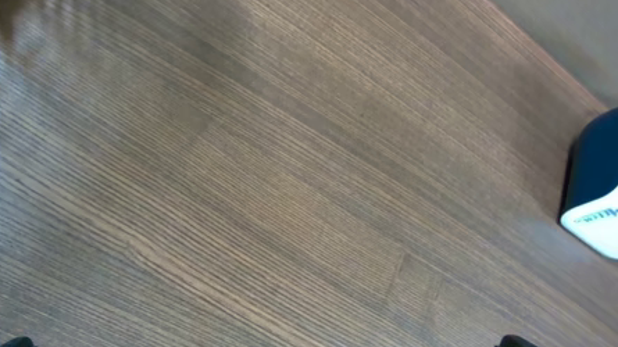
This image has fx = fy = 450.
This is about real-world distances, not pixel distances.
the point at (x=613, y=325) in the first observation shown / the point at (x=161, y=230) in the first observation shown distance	40.1 centimetres
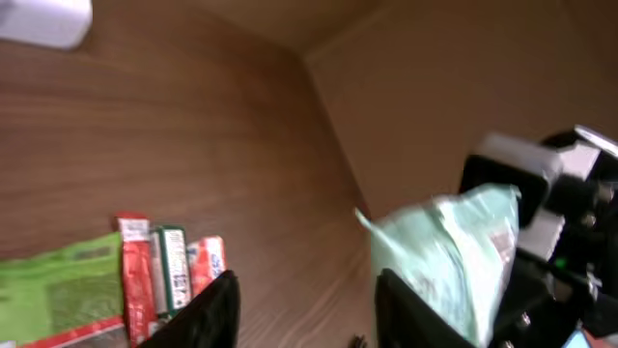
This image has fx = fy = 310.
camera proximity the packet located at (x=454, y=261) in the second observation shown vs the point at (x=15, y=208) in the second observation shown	the packet located at (x=454, y=261) in the second observation shown
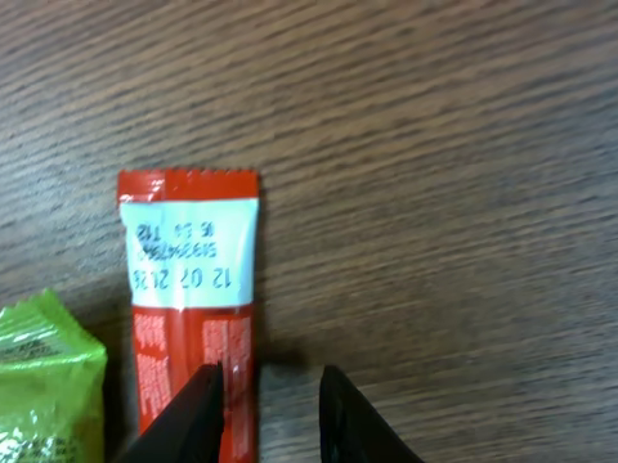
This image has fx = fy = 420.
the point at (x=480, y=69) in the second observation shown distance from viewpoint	82.8 centimetres
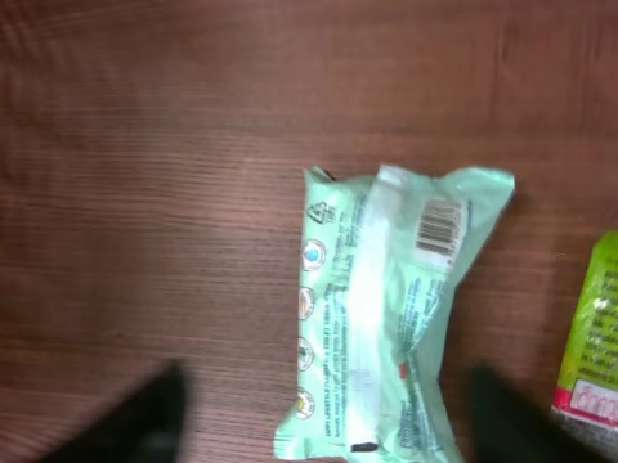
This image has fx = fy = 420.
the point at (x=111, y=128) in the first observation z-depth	25.1 centimetres
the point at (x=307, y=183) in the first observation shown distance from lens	30.3 centimetres
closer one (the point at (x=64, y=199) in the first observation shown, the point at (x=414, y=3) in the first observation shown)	the point at (x=64, y=199) in the first observation shown
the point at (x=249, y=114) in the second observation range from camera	61.7 centimetres
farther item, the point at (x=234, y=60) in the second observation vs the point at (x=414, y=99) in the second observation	the point at (x=414, y=99) in the second observation
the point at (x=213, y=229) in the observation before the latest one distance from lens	9.6 centimetres
